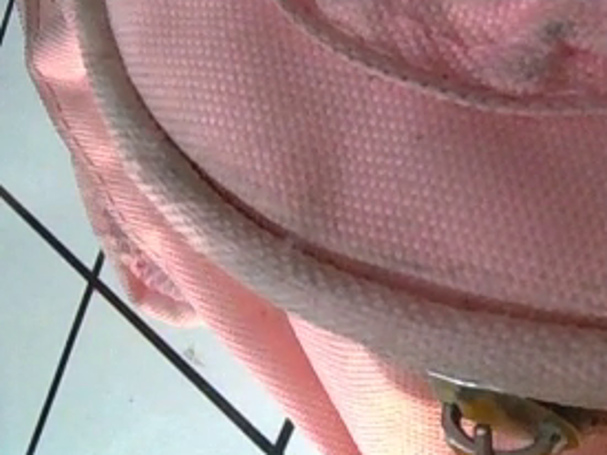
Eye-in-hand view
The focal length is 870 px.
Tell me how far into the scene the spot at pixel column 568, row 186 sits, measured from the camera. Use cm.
7.0

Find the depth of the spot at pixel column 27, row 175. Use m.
0.343

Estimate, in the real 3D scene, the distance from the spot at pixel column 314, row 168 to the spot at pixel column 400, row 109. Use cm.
0.9

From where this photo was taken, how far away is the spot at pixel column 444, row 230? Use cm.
7.3

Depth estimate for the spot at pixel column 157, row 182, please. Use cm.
8.9

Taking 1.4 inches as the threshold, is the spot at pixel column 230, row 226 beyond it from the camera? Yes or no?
yes

